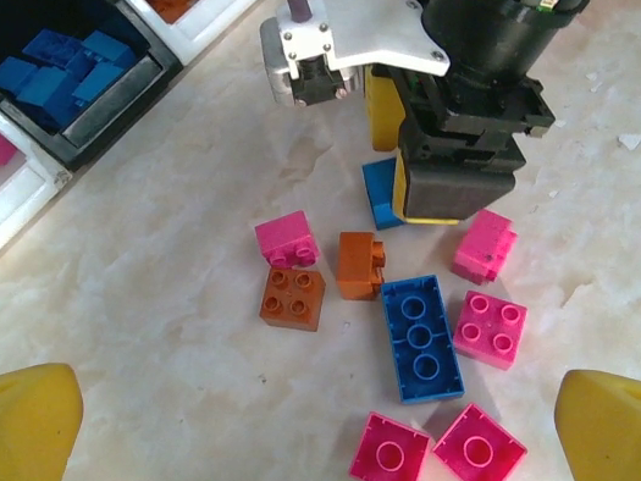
Prompt: To shift the view from the pink brick at <487, 335> toward the orange-brown brick at <292, 299>, should the camera pan left or right?
Response: left

Prompt: When pixel columns are numbered from the right, which object has the smaller column index, the pink toy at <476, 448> or the orange-brown brick at <292, 299>?
Response: the pink toy

Prompt: Could the gripper sweep through the whole right half of the photo and hit the pink toy?
Response: yes

Prompt: To back off from the pink brick at <487, 335>, should the gripper head right or left in the camera's view?
Response: left

Prompt: If the photo is rotated 90 degrees clockwise, which ends up farther left: the pink toy or the pink brick at <487, 335>?
Response: the pink toy

